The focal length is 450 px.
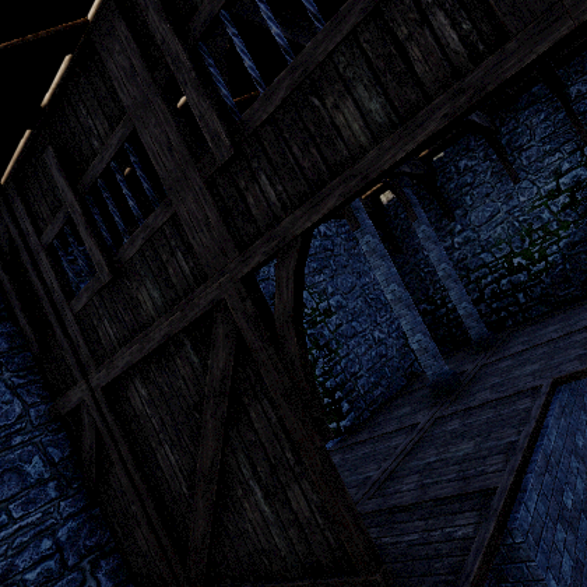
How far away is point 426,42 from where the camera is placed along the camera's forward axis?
103 inches

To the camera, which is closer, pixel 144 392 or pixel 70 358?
pixel 144 392

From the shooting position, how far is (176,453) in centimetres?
521

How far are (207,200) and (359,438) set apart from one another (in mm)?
7103

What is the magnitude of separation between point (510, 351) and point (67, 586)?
931cm

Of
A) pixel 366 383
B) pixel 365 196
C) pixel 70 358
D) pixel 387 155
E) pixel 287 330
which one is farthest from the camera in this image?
pixel 365 196

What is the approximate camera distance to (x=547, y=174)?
12334 mm

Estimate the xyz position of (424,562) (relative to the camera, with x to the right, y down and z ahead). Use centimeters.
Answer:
(120, 245, 396)

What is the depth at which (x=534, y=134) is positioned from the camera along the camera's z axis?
12.4 meters

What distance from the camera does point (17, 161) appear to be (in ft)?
19.4

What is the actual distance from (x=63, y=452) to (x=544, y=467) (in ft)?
21.0

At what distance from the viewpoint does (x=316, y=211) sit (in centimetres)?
330

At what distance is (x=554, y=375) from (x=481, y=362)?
3727mm

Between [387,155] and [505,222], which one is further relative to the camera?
[505,222]

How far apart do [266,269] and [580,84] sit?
9853 mm

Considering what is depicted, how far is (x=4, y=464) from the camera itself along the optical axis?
245 inches

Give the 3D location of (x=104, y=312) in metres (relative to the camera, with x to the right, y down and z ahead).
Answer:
(-2.17, 0.22, 5.45)

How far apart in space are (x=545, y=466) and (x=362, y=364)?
24.1 ft

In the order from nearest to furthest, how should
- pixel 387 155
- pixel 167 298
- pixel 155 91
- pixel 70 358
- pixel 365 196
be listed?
1. pixel 387 155
2. pixel 155 91
3. pixel 167 298
4. pixel 70 358
5. pixel 365 196

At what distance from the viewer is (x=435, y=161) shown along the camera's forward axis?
14.3 m

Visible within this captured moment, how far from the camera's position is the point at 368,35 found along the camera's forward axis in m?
2.84

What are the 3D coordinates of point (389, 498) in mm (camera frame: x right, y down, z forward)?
(1259, 2652, 5671)

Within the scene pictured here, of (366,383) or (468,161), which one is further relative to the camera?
(468,161)
